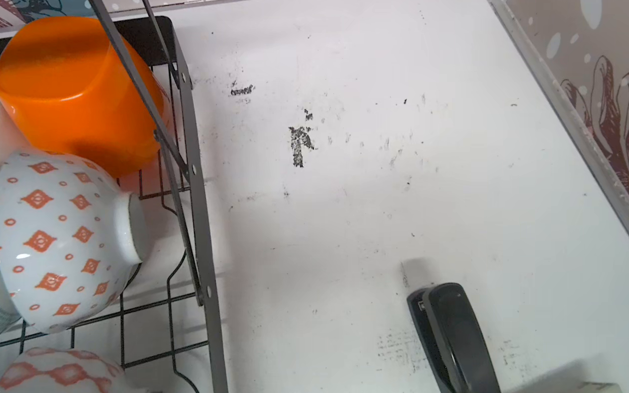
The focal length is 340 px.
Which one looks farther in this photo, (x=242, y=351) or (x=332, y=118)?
(x=332, y=118)

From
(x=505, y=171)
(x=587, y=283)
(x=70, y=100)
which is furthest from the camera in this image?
(x=505, y=171)

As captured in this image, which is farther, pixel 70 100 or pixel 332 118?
pixel 332 118

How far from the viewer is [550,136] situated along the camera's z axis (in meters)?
0.364

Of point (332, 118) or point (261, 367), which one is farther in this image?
point (332, 118)

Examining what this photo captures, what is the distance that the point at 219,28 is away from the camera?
0.422 meters

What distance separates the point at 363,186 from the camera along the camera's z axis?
33.0 cm

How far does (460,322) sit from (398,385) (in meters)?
0.070

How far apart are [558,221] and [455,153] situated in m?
0.111

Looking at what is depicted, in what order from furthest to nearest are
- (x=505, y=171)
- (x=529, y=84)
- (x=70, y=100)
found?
(x=529, y=84) > (x=505, y=171) > (x=70, y=100)

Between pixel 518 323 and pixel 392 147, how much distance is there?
7.38 inches

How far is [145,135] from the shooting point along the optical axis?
0.293 meters

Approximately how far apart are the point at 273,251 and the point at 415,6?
356mm

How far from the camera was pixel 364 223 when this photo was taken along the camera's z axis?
0.313m

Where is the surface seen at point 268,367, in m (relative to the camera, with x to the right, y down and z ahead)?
(-0.036, 0.126, 0.256)

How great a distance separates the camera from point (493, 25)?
43.8 cm

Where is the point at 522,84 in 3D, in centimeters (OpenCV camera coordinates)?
(23.8, -11.9, 39.5)

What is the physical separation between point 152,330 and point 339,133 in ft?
0.800

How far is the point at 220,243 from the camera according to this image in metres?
0.300

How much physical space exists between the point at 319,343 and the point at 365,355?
3.7 cm

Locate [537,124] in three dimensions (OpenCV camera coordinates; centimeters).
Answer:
(24.0, -7.2, 37.1)

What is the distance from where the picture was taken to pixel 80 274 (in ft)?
0.633

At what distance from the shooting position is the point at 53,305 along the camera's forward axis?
18.9cm
